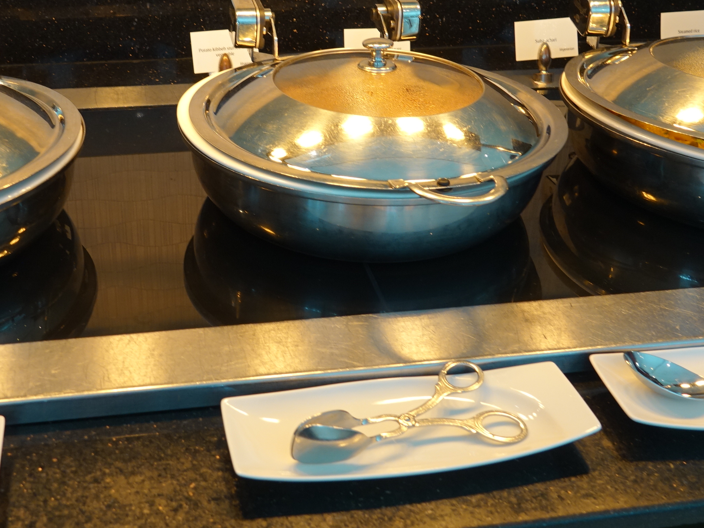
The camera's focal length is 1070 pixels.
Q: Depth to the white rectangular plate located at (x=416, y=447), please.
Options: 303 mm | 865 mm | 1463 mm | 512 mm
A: 865 mm
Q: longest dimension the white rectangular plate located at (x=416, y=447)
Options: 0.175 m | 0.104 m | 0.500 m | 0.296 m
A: 0.296 m
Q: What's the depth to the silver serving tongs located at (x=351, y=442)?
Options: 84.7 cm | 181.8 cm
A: 84.7 cm
